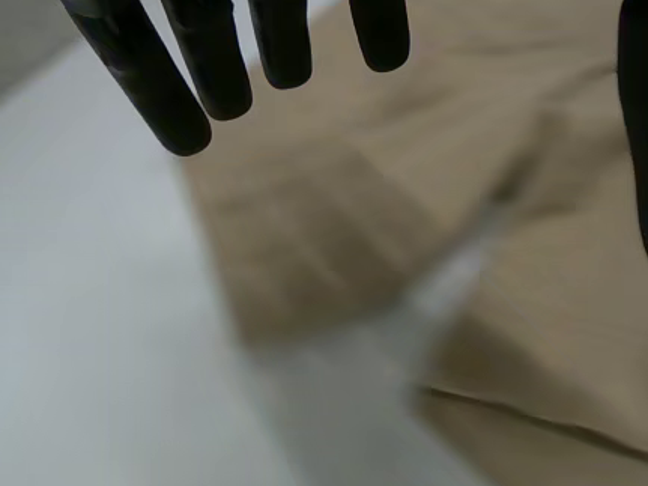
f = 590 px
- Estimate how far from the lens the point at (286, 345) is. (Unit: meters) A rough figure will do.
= 0.26
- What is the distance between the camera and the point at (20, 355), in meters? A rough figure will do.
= 0.34
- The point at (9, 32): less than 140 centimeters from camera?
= Yes
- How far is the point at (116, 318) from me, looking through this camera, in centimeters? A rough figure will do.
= 32
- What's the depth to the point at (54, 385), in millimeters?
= 310
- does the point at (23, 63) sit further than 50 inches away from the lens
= No
